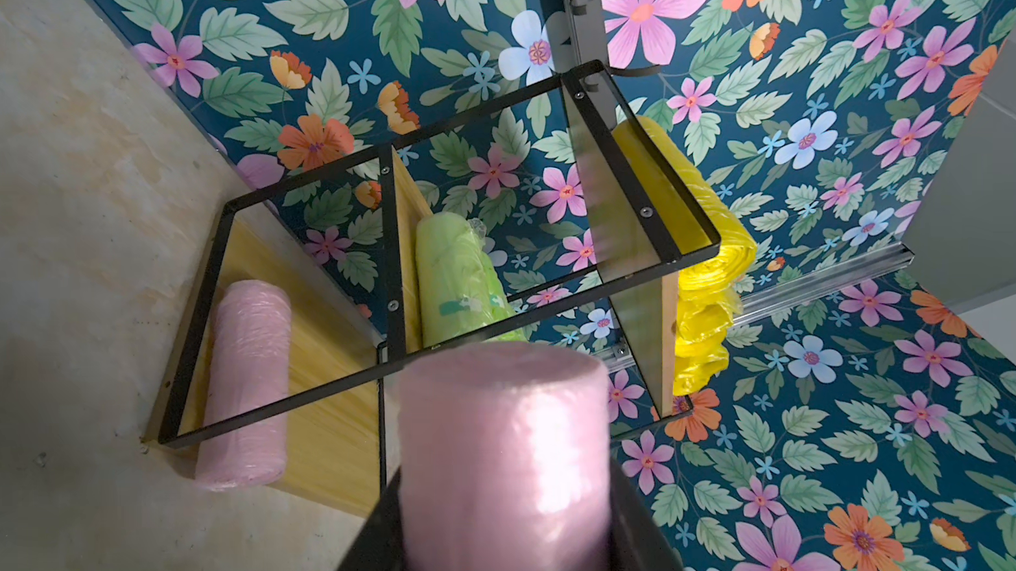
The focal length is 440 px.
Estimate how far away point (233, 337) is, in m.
0.322
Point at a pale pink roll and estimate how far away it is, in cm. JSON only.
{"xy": [504, 421], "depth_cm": 6.5}
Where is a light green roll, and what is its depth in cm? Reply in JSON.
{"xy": [460, 286], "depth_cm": 30.7}
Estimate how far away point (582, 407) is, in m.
0.070
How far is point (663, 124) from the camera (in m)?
0.573
